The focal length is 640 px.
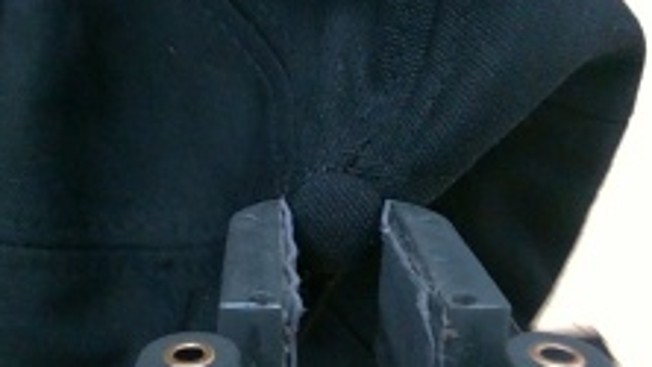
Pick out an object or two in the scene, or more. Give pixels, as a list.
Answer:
- crown (245,51)

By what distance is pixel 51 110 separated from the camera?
0.14m

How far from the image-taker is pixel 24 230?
0.448 ft

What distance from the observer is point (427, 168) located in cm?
11.6

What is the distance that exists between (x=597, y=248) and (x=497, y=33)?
18.9 centimetres

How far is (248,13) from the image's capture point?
0.484ft

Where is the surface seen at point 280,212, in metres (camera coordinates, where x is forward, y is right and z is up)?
(0.109, -0.008, -0.005)

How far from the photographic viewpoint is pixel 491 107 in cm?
11.6

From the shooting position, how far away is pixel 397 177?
0.373ft

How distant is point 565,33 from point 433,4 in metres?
0.03

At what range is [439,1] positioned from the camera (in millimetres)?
108

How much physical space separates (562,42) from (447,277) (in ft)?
0.19

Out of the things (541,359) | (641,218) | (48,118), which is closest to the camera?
(541,359)

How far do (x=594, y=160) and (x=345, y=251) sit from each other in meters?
0.09

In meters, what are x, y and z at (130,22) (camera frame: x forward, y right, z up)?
(0.146, -0.045, 0.037)

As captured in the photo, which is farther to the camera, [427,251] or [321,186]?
[321,186]

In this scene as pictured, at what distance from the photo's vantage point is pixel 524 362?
69 mm

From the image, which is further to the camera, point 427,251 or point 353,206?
point 353,206
